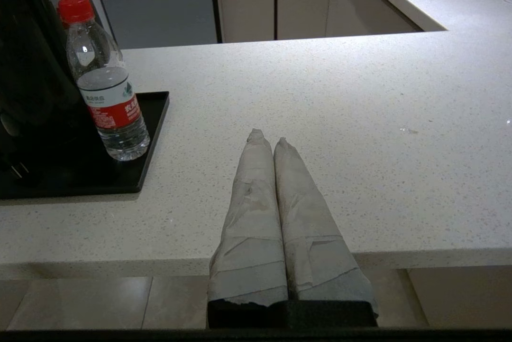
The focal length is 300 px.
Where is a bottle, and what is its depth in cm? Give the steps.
Position in the image: (100, 74)
Endpoints: (77, 86), (126, 69)
Size in pixels = sqrt((126 - 77)^2 + (86 - 69)^2) = 52 px
Physical size: about 6.2 cm
Depth = focal length * physical size / size in pixels = 300 * 6.2 / 52 = 35.8 cm
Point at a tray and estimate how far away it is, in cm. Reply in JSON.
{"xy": [81, 172], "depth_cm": 41.4}
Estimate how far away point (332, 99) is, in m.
0.520
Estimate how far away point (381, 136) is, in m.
0.444
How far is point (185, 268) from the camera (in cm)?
33.3
